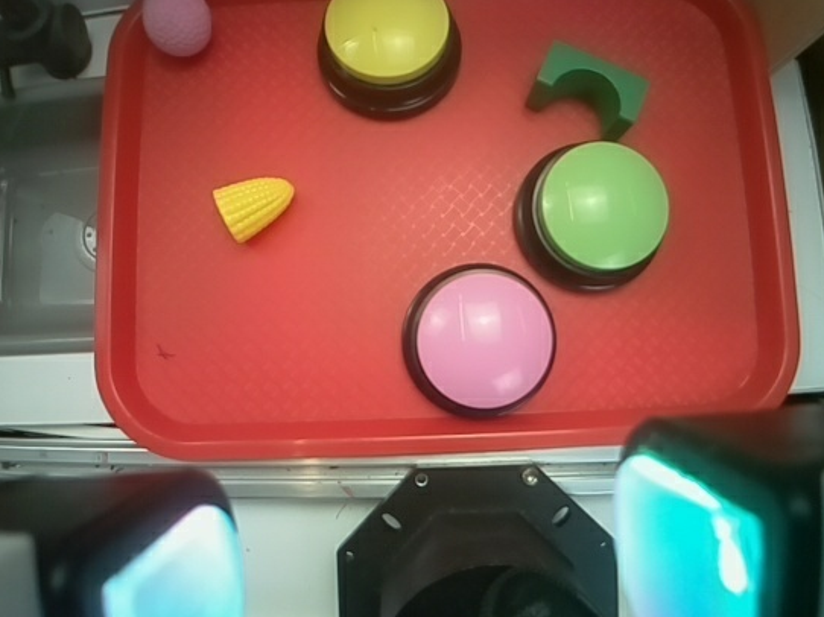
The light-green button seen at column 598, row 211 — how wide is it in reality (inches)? 2.9 inches.
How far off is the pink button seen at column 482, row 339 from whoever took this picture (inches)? 10.4 inches.
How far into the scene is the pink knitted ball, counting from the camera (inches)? 11.1 inches.
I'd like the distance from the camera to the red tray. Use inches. 11.6 inches.
